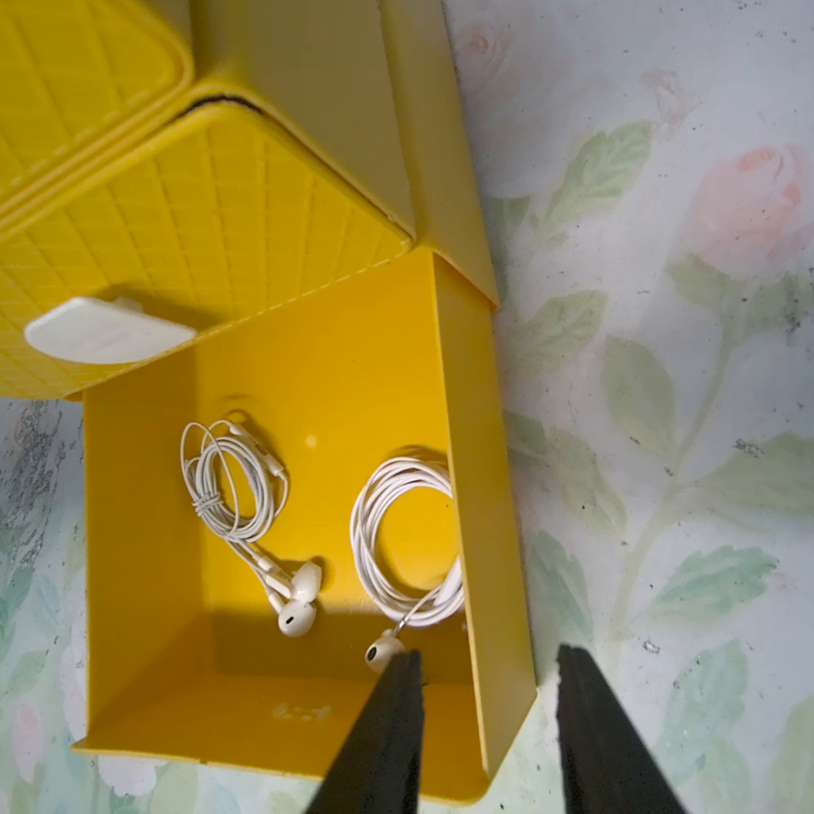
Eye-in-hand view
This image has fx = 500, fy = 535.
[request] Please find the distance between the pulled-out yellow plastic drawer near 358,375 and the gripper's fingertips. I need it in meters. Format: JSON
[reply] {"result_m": 0.173}
